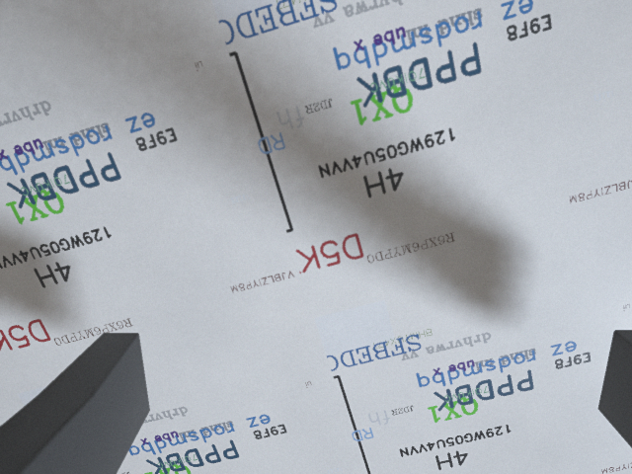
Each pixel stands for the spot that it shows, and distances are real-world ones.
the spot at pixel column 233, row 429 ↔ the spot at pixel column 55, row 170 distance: 7.9 cm.
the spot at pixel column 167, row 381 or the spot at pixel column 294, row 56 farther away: The spot at pixel column 167, row 381.
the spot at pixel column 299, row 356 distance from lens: 12.0 cm.
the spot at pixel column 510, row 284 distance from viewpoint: 11.3 cm.
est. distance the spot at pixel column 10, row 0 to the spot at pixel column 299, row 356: 10.0 cm.
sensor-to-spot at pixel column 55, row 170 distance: 10.5 cm.
